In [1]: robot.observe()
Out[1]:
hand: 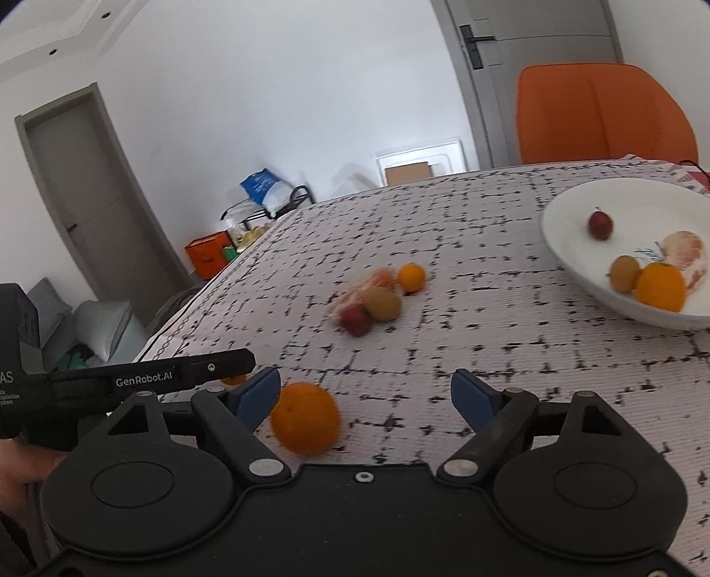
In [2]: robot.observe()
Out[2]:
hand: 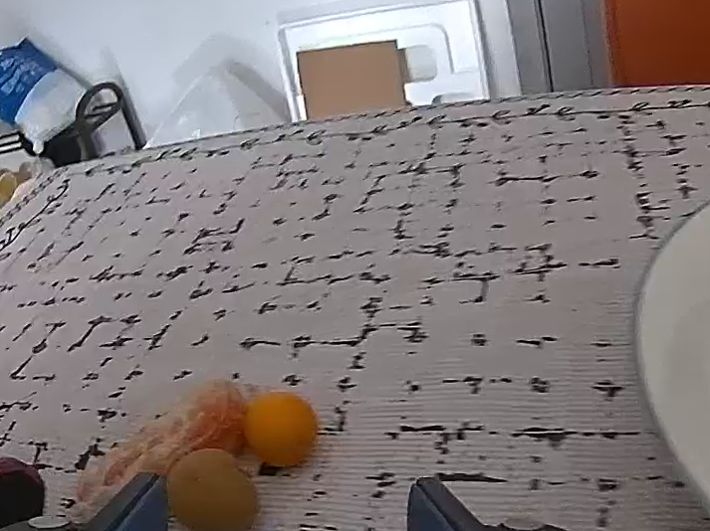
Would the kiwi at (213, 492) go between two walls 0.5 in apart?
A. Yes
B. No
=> B
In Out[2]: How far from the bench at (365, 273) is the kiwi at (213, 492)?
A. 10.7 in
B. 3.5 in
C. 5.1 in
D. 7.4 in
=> C
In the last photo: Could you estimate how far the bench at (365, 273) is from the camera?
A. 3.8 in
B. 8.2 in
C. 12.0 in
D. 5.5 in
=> C
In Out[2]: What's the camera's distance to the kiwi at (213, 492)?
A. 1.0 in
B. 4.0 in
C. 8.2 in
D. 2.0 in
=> C
